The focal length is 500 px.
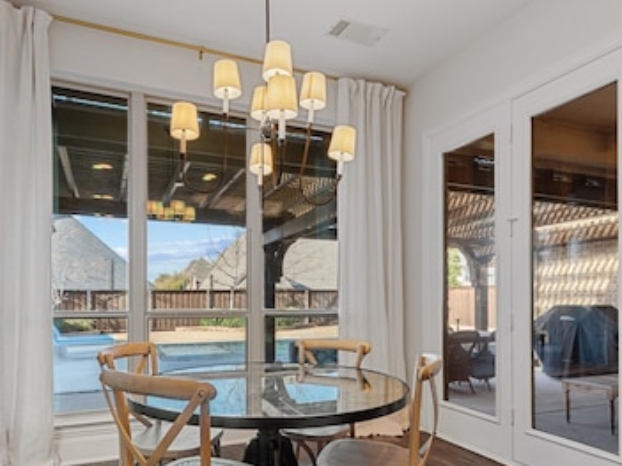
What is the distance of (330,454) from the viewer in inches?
79.2

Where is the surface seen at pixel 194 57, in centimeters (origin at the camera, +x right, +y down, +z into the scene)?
(-88, -128, 388)

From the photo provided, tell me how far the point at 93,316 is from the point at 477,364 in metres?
2.81

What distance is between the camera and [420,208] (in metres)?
4.26

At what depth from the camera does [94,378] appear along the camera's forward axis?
3474 mm

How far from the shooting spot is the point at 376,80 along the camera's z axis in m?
4.47

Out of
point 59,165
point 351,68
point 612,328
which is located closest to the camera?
point 612,328

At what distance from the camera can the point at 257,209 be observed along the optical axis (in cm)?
405

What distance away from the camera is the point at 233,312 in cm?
390

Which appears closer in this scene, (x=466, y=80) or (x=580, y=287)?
(x=580, y=287)

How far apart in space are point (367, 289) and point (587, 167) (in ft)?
5.87

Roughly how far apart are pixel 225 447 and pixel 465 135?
116 inches

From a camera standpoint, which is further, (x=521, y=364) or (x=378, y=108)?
(x=378, y=108)

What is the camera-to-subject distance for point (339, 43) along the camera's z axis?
383 cm

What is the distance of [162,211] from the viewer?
378 centimetres

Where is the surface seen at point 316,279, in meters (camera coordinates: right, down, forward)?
(0.04, 0.41, 4.27)

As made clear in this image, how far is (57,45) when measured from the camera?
3463mm

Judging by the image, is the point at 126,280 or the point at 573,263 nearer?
the point at 573,263

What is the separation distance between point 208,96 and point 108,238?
51.1 inches

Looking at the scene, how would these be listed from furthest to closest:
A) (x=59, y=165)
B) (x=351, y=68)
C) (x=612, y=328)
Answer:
(x=351, y=68) → (x=59, y=165) → (x=612, y=328)

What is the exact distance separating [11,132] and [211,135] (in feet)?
4.65

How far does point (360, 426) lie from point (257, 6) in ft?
10.2

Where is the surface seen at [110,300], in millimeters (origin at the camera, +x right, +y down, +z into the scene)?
(-1455, 498, 3535)
